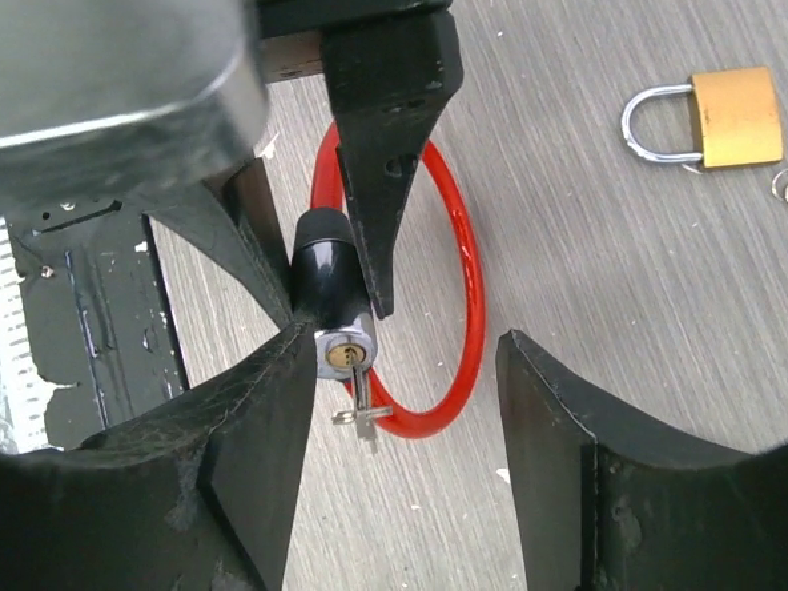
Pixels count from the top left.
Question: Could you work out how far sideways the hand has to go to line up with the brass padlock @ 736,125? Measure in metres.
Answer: right: 0.213 m

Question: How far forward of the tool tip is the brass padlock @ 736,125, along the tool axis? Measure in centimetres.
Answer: roughly 23.3 cm

